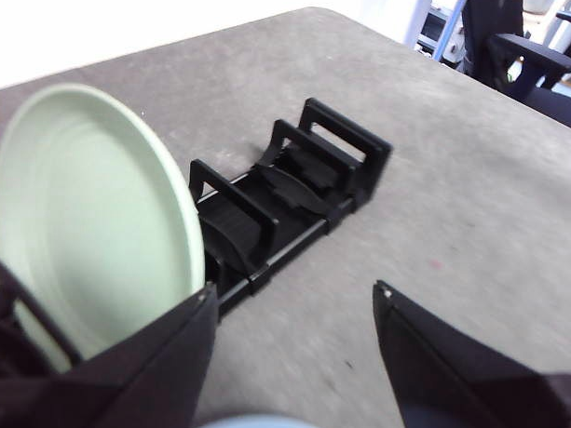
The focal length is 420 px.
(1) Give the depth of the green plate at pixel (88, 215) relative to the camera.
A. 13.5cm
B. 60.2cm
C. 28.6cm
D. 127.0cm
Solution: C.
(2) Can you tell how far the rack at pixel (289, 191) is from the camera?
A. 9.7cm
B. 46.1cm
C. 21.2cm
Solution: B.
(3) closer one? the spot at pixel (48, 319) / the spot at pixel (210, 28)
A. the spot at pixel (210, 28)
B. the spot at pixel (48, 319)
Solution: B.
(4) distance from the rack at pixel (289, 191) to the green plate at pixel (88, 215)?
A. 14.7cm
B. 6.4cm
C. 9.7cm
D. 22.3cm
Solution: D.
